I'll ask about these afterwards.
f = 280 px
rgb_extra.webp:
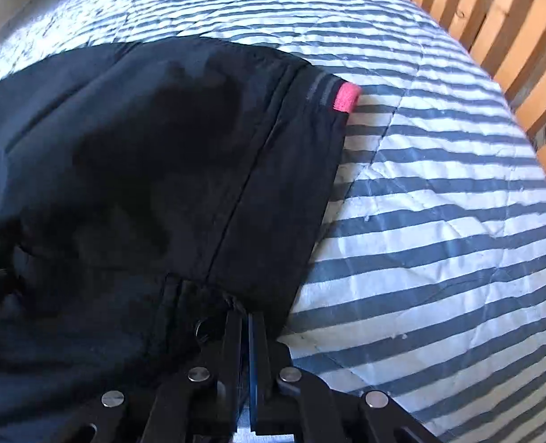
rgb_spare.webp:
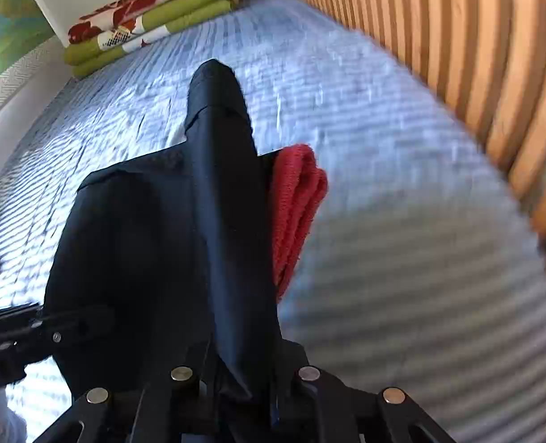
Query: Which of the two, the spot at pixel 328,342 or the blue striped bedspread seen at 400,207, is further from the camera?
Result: The blue striped bedspread seen at 400,207.
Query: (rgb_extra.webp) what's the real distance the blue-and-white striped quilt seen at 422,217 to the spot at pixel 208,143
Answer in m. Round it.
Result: 0.12 m.
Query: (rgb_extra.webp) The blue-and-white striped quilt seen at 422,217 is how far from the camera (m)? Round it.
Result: 0.14 m.
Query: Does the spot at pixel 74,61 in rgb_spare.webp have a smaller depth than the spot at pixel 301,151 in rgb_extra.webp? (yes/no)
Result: No.
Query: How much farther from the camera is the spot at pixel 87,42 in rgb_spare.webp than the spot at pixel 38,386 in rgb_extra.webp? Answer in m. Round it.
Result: 0.78 m.
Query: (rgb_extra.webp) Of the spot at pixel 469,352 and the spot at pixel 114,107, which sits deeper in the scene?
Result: The spot at pixel 114,107.
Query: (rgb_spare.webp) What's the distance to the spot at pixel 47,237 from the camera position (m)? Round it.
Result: 0.33 m.
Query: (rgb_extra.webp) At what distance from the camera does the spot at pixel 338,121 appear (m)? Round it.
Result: 0.15 m.
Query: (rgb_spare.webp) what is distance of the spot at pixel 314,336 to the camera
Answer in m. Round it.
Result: 0.19 m.
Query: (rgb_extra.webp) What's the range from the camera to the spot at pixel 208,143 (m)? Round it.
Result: 0.14 m.
